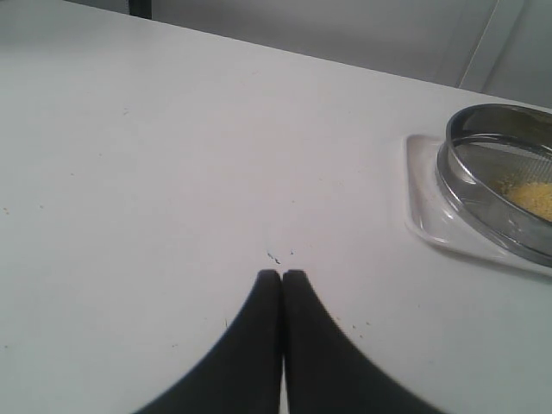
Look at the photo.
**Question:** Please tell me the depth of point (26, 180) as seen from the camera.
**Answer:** 36.9cm

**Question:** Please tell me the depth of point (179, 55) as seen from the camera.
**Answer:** 62.6cm

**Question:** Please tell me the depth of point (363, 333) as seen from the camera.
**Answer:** 29.6cm

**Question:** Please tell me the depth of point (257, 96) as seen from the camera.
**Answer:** 55.8cm

